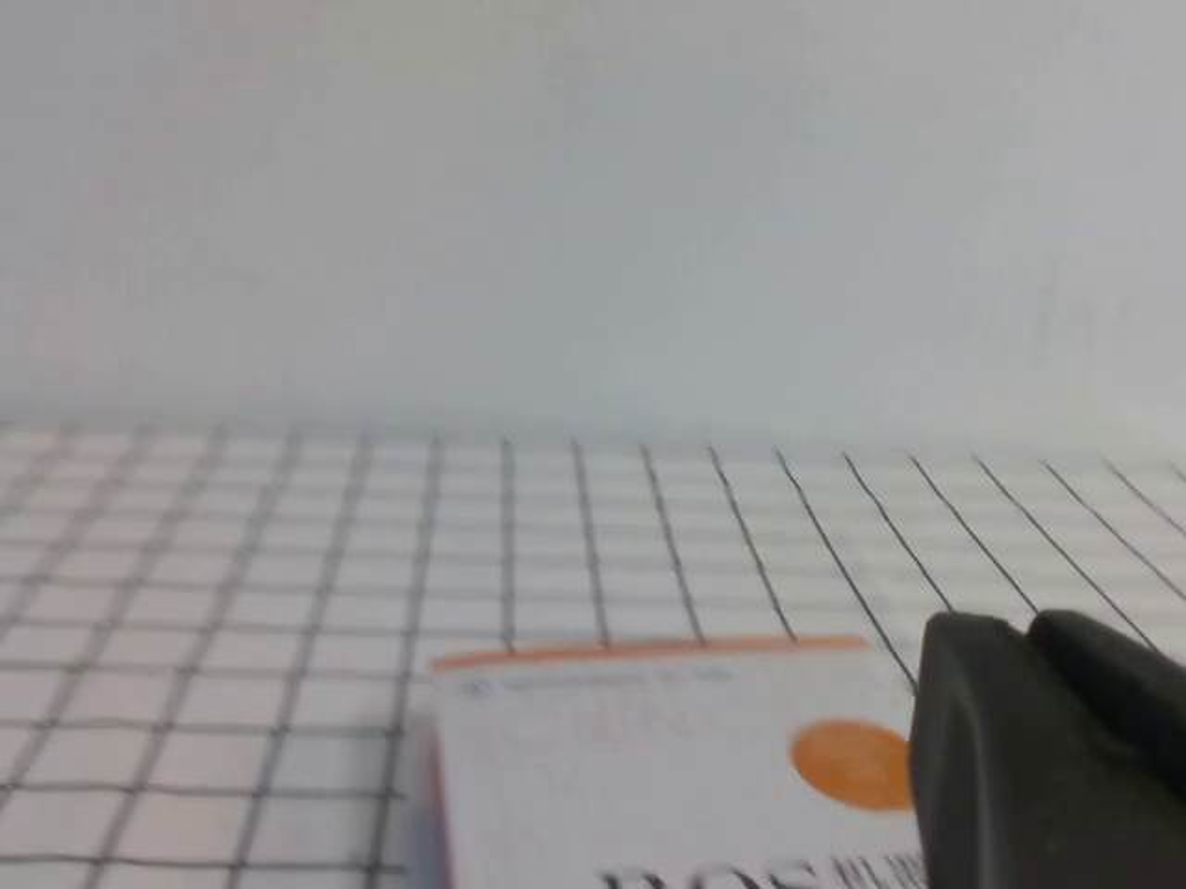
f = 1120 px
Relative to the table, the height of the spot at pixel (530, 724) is 5 cm.
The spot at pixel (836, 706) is 5 cm above the table.
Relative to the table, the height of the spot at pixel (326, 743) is 0 cm.
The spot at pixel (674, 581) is 0 cm above the table.
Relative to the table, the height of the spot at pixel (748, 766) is 5 cm.
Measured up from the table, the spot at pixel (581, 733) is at 5 cm.
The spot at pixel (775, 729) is 5 cm above the table.
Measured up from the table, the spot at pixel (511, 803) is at 4 cm.
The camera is 30 cm above the table.
